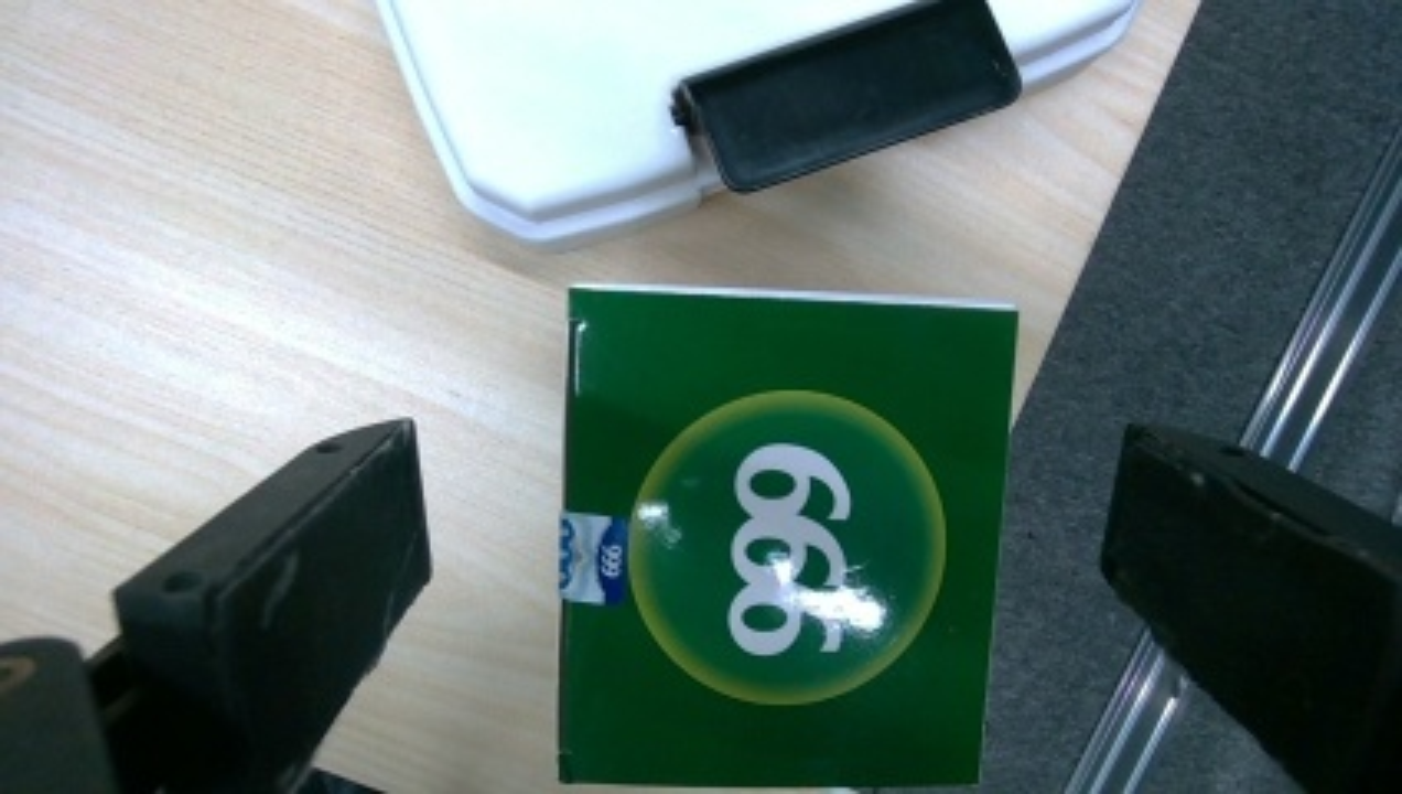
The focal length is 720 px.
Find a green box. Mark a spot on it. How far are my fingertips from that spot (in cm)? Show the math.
Where the fingertips would meet: at (756, 438), depth ~ 11.2 cm
Green box: at (785, 418), depth ~ 11.8 cm
Ahead = object depth - fingertip depth = 11.8 - 11.2 = 0.6 cm
Right of the fingertips ~ 0.5 cm
Down from the fingertips ~ -0.3 cm
Straight-line distance = sqrt(ahead**2 + right**2 + down**2) = sqrt(0.6**2 + 0.5**2 + (-0.3)**2) = 0.8 cm
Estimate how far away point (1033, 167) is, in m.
0.194
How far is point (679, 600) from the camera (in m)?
0.120
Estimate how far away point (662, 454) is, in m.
0.118
